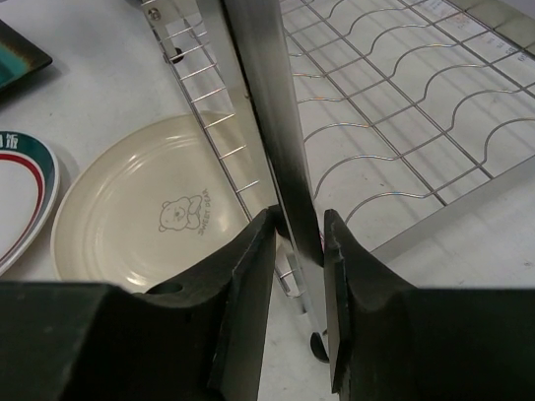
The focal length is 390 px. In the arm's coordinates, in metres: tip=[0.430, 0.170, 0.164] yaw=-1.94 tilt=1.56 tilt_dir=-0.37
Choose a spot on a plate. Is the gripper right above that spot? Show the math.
Plate: pixel (154, 205)
Going straight down, the gripper lands at: (325, 333)
Offset right in the image ≈ -0.150 m
Offset up in the image ≈ 0.109 m
Image right, in the arm's axes = (cos(yaw), sin(yaw)) = (cos(-1.94), sin(-1.94)) = (-0.361, -0.933)
Image up, in the arm's axes = (-sin(yaw), cos(yaw)) = (0.933, -0.361)
Move = offset right * image right + offset up * image up = -0.150 * (-0.361, -0.933) + 0.109 * (0.933, -0.361) = (0.156, 0.101) m
Target = tip + move = (0.430, 0.170) + (0.156, 0.101) = (0.586, 0.271) m
Distance to move = sqrt(0.156^2 + 0.101^2) = 0.186 m
Lined up (within 0.02 m)? 0.186 >= 0.02, so no
